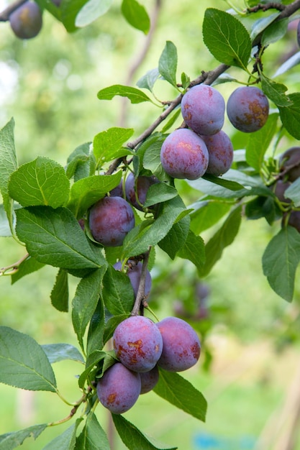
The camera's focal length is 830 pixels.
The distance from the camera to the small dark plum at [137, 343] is 58.1 cm.
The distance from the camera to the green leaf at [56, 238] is 62.7 cm.
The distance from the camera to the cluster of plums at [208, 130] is 63.7 cm.
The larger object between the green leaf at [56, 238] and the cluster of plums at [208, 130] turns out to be the cluster of plums.
